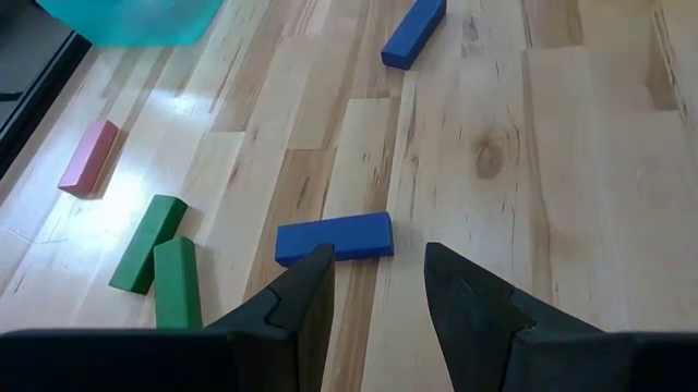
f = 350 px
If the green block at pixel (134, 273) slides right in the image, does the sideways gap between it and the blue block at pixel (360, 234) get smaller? yes
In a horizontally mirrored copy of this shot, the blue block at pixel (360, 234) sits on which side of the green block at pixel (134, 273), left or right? left
